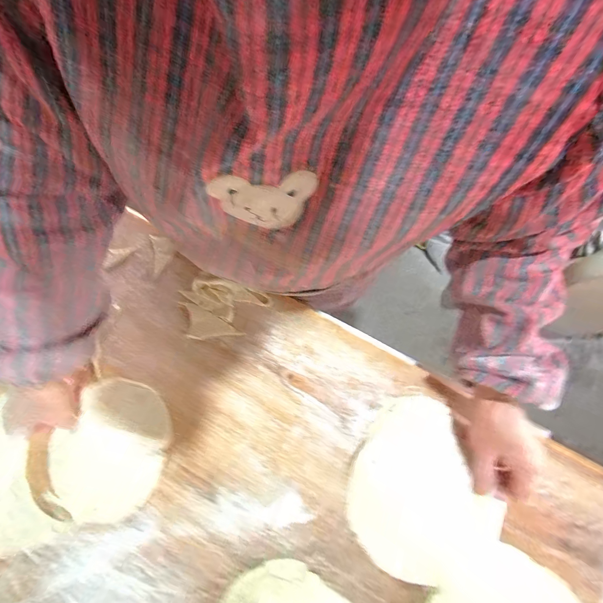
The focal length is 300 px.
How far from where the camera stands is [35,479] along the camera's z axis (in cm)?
38.0

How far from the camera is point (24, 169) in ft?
0.720

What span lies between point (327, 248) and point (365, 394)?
0.250m

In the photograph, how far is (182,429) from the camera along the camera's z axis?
1.311 ft

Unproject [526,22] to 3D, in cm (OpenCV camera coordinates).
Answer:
(10.2, -12.7, 13.4)

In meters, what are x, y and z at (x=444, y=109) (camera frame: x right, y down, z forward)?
(0.078, -0.106, 0.163)

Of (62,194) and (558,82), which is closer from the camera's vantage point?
(558,82)

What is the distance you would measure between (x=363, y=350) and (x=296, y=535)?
233mm

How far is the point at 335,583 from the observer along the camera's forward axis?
36.8cm

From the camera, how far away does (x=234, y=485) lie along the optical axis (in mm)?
393

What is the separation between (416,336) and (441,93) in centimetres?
126.1

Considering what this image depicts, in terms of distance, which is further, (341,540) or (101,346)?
(101,346)

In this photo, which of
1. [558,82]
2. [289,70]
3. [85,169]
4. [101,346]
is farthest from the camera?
[101,346]

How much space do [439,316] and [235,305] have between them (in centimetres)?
113.9

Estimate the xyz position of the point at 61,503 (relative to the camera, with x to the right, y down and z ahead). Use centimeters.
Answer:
(-29.5, 24.6, 37.7)

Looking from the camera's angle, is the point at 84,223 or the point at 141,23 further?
the point at 84,223

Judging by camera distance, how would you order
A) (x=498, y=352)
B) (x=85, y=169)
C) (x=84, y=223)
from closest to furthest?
(x=85, y=169) < (x=84, y=223) < (x=498, y=352)

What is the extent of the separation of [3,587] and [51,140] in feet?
1.622

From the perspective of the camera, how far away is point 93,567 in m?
0.365

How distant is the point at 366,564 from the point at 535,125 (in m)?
0.449

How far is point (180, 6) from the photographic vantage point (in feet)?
0.440

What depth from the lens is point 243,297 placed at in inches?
17.16

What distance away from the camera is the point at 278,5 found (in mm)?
100
